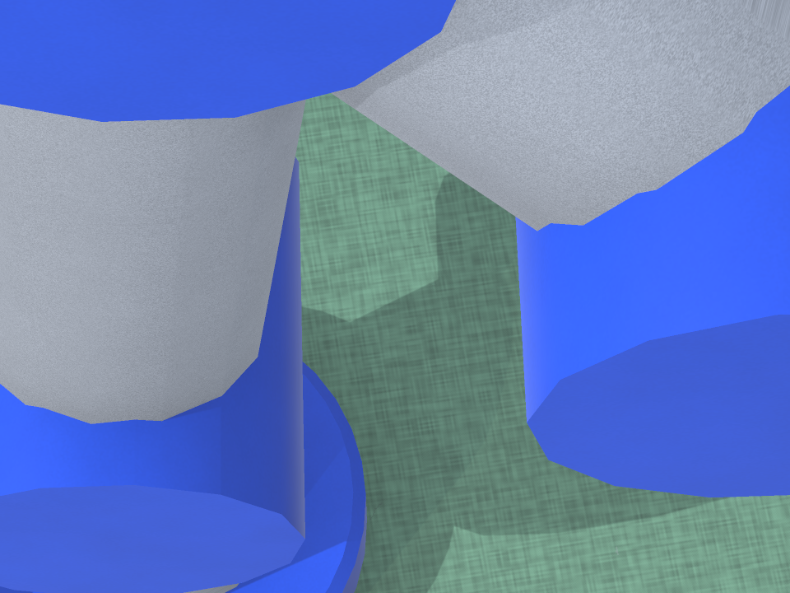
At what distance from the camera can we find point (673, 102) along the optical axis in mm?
407

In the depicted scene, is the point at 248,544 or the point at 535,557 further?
the point at 535,557

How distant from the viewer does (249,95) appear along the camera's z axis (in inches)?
15.73

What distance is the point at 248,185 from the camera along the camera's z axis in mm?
490

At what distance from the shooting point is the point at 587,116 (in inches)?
15.97

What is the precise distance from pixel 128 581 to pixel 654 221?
29.0cm

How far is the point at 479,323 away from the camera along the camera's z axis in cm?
83.4

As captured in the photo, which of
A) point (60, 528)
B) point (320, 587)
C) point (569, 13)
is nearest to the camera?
point (569, 13)

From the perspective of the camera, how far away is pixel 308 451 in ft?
2.556

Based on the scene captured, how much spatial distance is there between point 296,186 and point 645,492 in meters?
0.205

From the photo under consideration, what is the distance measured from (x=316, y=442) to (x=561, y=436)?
1.090 feet

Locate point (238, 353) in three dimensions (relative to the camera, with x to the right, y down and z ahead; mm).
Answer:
(-38, 14, 592)

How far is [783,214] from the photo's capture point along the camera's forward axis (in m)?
0.407

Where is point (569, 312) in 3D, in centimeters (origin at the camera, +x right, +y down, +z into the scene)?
(3.1, 0.3, 42.8)

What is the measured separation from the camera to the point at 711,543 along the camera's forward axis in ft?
2.636

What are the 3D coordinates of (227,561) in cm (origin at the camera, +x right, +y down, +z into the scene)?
(-4.5, 7.1, 64.9)

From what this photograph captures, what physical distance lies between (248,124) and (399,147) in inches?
15.69

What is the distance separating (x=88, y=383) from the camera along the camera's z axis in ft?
1.862

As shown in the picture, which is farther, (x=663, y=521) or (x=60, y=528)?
(x=663, y=521)

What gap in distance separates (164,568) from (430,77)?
28.6 cm

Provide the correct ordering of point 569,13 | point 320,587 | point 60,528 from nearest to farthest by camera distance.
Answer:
point 569,13 → point 60,528 → point 320,587

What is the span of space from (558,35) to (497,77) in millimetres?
12
